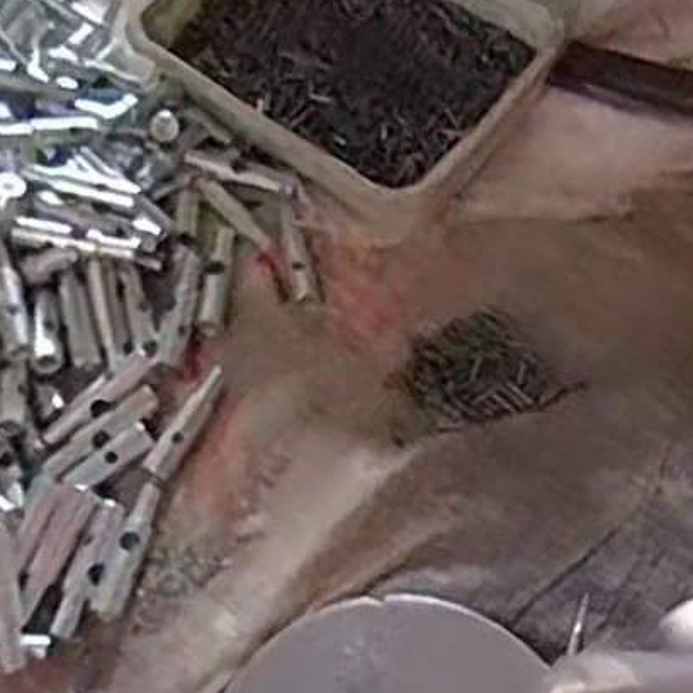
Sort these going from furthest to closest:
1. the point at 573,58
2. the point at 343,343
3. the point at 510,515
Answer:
1. the point at 573,58
2. the point at 343,343
3. the point at 510,515

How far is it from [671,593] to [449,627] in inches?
3.14

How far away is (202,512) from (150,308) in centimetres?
9.2

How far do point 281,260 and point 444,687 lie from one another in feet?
0.628

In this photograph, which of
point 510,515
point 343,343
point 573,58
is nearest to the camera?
point 510,515

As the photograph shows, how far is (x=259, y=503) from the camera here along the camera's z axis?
43.3 centimetres

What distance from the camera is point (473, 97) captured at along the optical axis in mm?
492

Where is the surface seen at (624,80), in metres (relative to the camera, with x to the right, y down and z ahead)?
(0.130, -0.124, 0.523)

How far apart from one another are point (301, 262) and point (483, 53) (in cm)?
13.0

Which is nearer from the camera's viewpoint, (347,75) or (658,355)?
(658,355)

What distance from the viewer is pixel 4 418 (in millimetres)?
440

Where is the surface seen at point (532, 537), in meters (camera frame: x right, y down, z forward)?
(0.068, 0.069, 0.417)

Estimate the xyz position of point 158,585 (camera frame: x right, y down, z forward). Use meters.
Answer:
(-0.068, 0.087, 0.419)

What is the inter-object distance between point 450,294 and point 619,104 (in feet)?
0.439

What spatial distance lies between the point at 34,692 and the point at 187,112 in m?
0.262

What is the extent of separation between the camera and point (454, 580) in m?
0.410

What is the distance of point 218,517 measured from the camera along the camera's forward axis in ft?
1.411

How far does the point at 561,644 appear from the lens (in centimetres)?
39.7

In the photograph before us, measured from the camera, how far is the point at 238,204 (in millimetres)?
505

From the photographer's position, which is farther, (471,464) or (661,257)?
(661,257)

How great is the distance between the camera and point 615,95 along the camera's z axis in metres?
0.526

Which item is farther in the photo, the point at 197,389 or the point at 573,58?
the point at 573,58

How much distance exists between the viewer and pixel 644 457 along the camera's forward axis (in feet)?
1.423
